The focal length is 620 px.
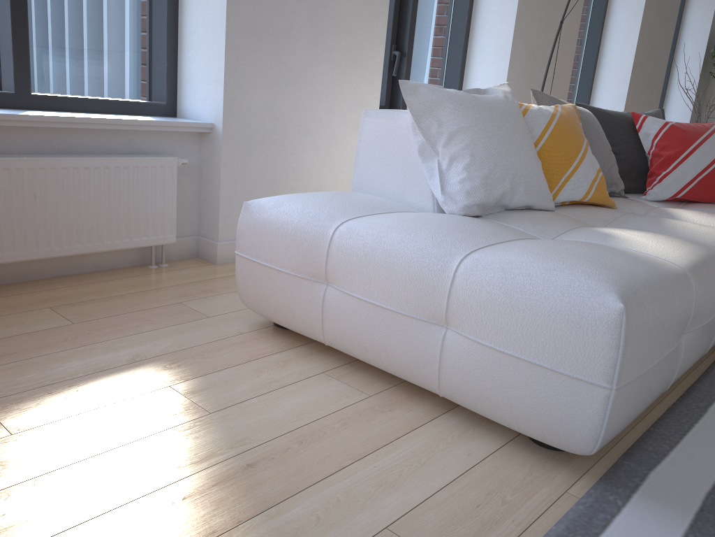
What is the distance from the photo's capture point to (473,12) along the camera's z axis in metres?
4.27

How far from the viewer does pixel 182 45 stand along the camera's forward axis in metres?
2.69

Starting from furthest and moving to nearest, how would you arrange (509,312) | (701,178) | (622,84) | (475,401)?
(622,84)
(701,178)
(475,401)
(509,312)

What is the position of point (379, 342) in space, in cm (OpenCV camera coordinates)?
(6, 20, 165)

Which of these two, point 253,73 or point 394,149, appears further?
point 253,73

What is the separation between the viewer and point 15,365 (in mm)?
1617

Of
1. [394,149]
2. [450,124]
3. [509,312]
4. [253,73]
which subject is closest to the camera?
[509,312]

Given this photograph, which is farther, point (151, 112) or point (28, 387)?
point (151, 112)

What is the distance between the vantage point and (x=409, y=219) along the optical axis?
5.76 ft

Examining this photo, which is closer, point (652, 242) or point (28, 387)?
point (28, 387)

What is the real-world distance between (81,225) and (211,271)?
545mm

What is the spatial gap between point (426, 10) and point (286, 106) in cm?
179

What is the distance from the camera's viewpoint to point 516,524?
1.17m

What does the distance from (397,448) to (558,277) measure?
52 cm

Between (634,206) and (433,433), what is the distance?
1.58 m

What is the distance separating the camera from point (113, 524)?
42.3 inches

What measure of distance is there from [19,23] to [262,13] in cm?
92

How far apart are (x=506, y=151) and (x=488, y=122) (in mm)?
112

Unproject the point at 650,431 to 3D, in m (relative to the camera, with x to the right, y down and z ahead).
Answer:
(0.74, 0.41, 1.57)

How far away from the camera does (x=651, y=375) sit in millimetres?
1404

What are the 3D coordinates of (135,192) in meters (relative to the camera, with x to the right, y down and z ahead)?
(-0.86, -0.29, 2.41)

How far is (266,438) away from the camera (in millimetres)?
1388

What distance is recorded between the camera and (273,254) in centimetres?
188
